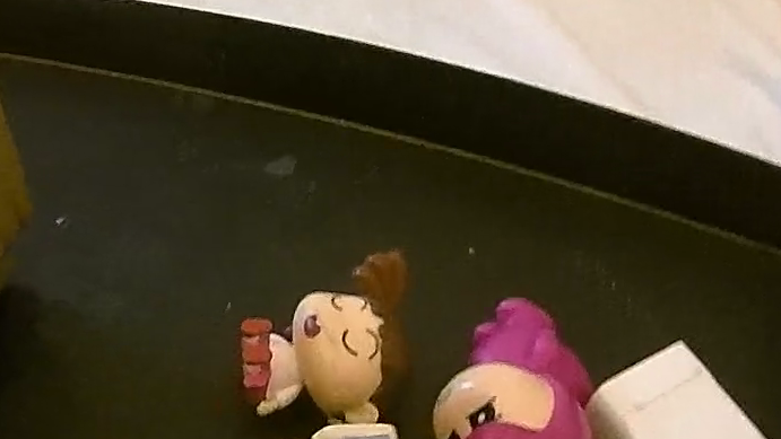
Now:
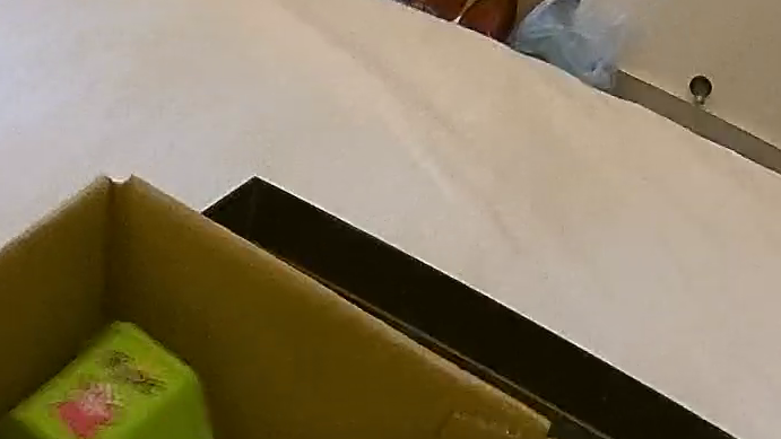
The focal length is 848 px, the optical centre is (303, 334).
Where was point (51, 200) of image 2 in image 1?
out of view
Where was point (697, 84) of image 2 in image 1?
out of view
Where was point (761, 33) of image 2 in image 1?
out of view
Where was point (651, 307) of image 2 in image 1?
out of view
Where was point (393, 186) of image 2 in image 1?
out of view
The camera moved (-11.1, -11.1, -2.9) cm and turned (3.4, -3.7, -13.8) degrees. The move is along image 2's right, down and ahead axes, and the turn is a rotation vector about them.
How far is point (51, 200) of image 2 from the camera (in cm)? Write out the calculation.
Match in image 1: out of view, so can't triangulate
Depth by eye ~ 37.9 cm
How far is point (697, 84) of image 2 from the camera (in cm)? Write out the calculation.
Match in image 1: out of view, so can't triangulate
Depth by eye ~ 133.5 cm
